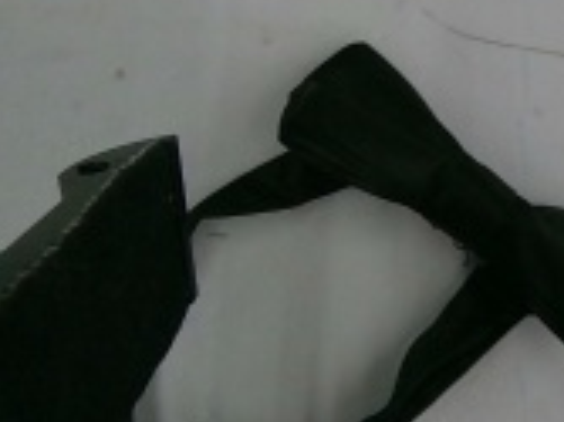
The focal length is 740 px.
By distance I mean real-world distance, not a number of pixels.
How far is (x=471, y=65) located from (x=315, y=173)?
53 mm

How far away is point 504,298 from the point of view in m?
0.17

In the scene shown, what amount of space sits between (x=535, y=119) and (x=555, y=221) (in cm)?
3.5

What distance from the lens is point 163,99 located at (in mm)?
184

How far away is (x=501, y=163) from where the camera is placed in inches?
7.34

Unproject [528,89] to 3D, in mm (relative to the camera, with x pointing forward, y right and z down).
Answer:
(189, 66, -33)

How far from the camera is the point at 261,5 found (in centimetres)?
18.8

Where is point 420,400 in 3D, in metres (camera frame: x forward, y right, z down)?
(0.167, 0.031, 0.042)

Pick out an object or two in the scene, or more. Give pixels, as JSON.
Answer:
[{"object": "bow tie", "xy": [467, 217]}]

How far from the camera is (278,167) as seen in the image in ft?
0.58

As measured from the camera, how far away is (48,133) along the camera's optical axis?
0.596 feet

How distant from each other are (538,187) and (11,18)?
13.5 centimetres

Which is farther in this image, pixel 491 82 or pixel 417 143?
pixel 491 82

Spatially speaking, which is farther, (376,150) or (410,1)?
(410,1)

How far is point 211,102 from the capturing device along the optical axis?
0.18m

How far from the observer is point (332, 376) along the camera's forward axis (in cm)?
17.8

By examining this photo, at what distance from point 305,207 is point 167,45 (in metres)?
0.05
